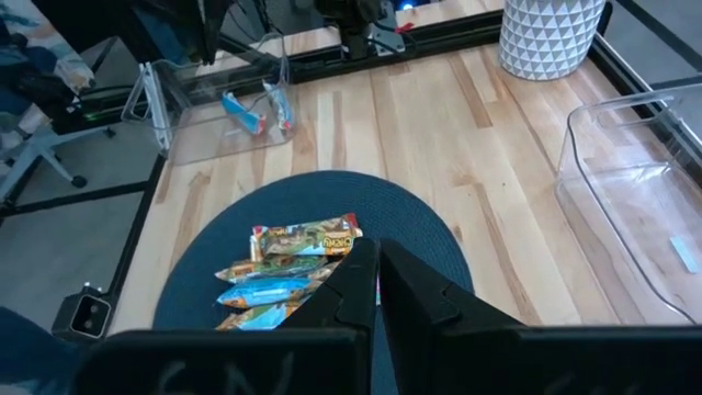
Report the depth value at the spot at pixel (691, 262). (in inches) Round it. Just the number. 14
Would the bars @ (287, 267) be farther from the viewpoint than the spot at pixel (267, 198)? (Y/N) N
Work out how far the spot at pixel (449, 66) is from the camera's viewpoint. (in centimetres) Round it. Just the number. 62
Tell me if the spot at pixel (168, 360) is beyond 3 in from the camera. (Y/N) N
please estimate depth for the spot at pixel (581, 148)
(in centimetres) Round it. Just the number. 47
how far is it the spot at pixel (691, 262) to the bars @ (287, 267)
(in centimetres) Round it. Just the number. 42
